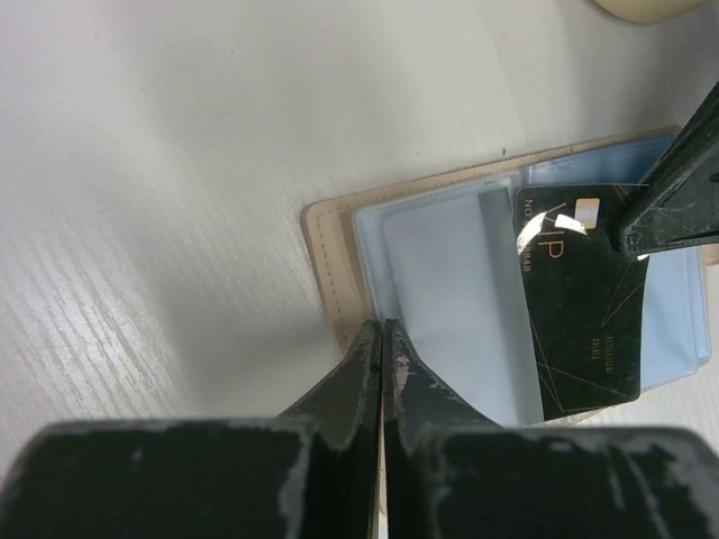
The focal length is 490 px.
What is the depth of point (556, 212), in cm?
16.6
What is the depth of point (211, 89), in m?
0.133
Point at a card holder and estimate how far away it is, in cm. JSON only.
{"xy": [433, 236], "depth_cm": 15.6}
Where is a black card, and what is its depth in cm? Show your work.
Location: (585, 281)
Opposite edges: (572, 187), (606, 405)
Apparent span = sqrt((606 - 572)**2 + (405 - 187)**2) = 221 px
Actual span ~ 8.3 cm
Depth = focal length * actual span / apparent span = 490 * 8.3 / 221 = 18.4 cm
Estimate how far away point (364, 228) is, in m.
0.149
